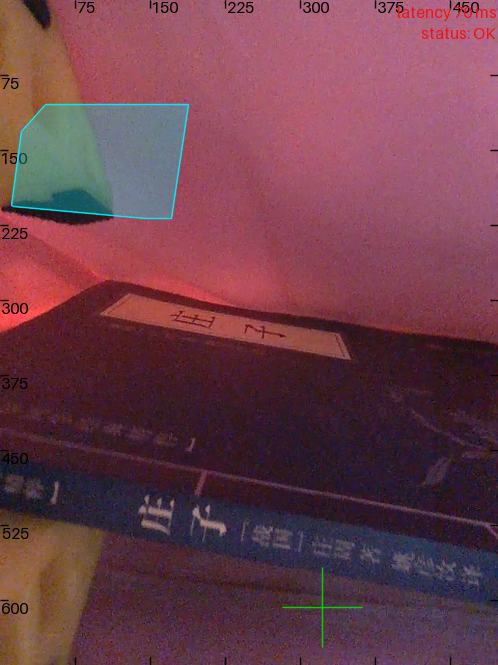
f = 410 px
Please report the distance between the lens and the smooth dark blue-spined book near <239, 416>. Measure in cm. 8.8 cm
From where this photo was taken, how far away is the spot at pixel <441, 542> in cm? 6.0 cm
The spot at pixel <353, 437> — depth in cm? 8.6 cm
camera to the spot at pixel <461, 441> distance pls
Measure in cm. 9.2 cm
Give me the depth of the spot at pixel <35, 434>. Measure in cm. 7.0 cm
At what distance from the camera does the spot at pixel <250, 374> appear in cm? 10.8 cm
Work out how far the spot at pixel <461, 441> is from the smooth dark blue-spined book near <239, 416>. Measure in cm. 5.1 cm
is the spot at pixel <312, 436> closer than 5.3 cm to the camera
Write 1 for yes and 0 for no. 0
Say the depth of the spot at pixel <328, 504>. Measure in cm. 6.4 cm
